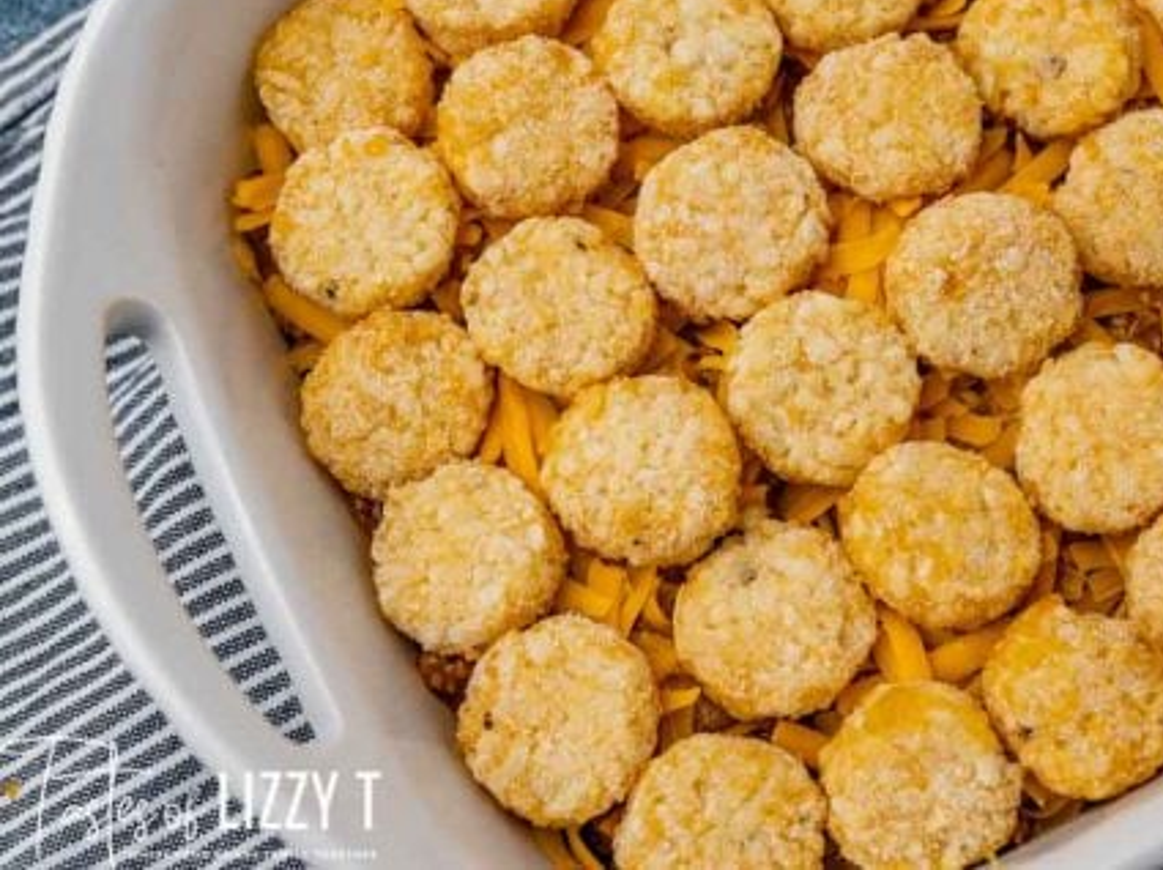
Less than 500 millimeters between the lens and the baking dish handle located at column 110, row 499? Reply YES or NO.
NO

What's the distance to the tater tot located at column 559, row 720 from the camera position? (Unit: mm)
672 millimeters

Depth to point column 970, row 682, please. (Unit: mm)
688 millimeters

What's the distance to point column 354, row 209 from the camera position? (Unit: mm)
709 millimeters

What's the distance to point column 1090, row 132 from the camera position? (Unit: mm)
729 millimeters

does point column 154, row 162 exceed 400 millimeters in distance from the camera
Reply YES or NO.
YES

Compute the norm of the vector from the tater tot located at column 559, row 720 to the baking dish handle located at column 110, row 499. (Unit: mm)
102 millimeters

